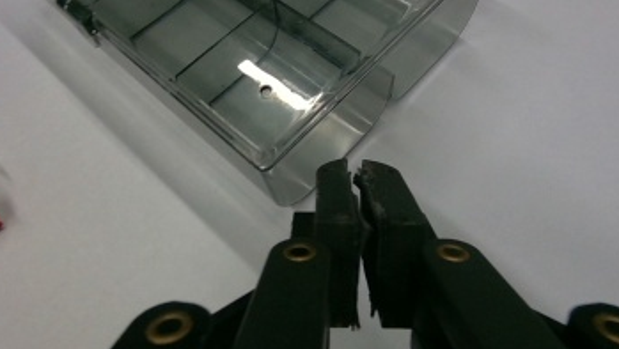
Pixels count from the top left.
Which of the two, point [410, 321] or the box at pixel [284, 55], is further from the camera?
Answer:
the box at pixel [284, 55]
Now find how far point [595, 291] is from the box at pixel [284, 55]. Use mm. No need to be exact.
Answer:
152 millimetres
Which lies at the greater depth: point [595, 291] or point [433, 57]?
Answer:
point [433, 57]
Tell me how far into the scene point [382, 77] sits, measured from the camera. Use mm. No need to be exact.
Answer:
132 millimetres
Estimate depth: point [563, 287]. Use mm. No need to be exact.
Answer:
128 millimetres
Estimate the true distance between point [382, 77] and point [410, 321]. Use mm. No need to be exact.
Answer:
85 millimetres
